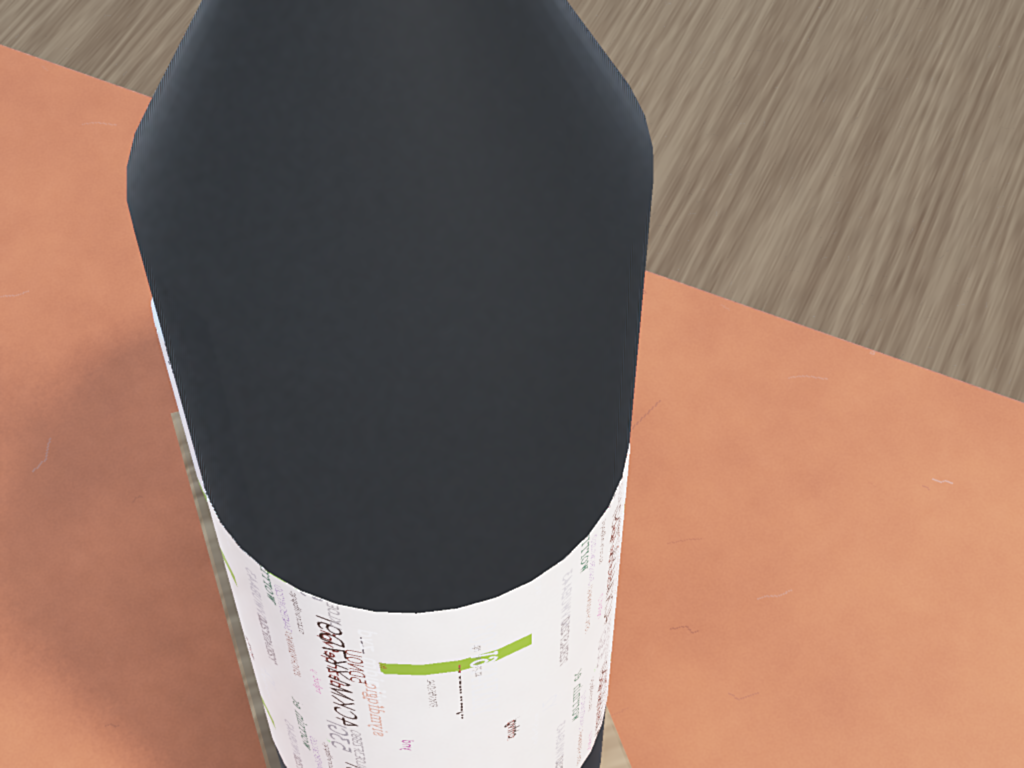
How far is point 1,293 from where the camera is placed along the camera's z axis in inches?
25.74

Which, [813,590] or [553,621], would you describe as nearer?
[553,621]

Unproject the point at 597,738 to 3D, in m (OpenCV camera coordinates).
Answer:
(0.022, 0.090, 0.438)

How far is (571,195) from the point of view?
0.264 m

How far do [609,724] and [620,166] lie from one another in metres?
0.242

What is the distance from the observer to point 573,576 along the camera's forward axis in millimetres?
341

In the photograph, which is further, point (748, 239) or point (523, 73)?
point (748, 239)

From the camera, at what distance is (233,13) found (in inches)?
9.82

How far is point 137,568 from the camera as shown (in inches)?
22.94

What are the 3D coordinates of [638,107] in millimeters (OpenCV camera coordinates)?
(21, -47, 291)

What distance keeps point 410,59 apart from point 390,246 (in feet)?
0.092

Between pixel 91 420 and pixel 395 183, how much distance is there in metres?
0.395

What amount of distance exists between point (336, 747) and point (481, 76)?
0.618 ft

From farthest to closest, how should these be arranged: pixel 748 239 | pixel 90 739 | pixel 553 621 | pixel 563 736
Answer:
1. pixel 748 239
2. pixel 90 739
3. pixel 563 736
4. pixel 553 621

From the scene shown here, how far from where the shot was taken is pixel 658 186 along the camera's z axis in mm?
1926

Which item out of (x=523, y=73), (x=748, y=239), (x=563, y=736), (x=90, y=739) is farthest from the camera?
(x=748, y=239)

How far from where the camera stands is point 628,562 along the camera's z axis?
58.3 centimetres

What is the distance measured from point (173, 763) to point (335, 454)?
29.0cm

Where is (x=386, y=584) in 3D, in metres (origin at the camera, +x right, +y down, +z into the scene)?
(-0.023, 0.037, 0.316)

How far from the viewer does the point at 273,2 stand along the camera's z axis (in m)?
0.242

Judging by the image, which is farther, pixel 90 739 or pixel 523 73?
pixel 90 739

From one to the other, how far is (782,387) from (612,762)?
19.8cm

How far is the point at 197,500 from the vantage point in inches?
20.59
